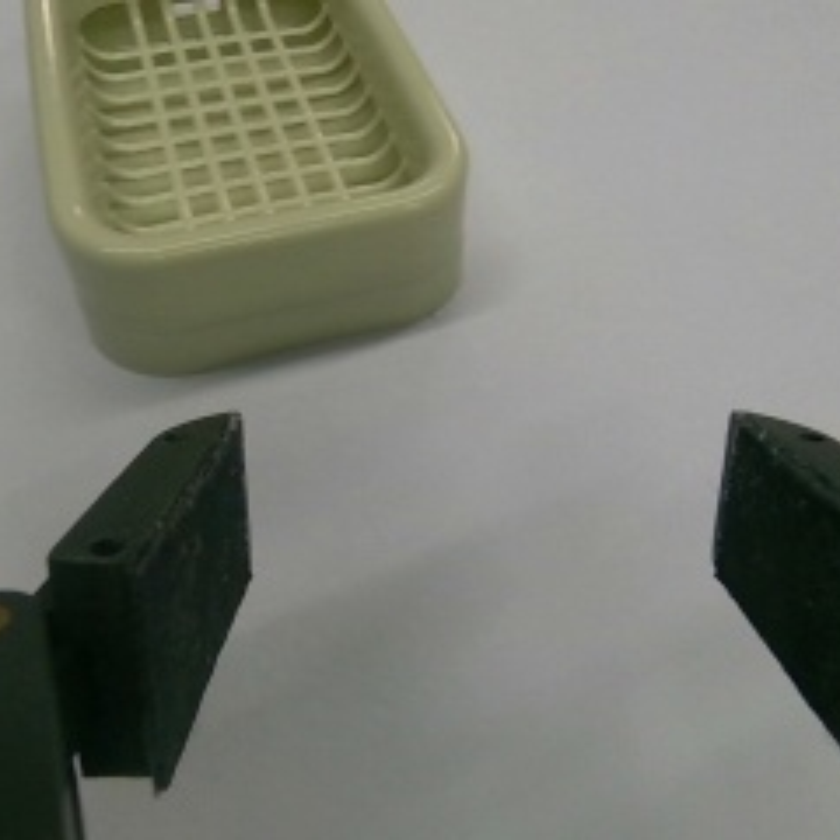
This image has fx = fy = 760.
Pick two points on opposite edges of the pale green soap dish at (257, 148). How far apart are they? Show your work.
True size ≈ 8.1 cm
Edges: (47, 187), (463, 187)
Size in the image = 463 - 47 = 416 px
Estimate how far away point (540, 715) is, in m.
0.13
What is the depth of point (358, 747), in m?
0.12
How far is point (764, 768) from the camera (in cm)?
12.3
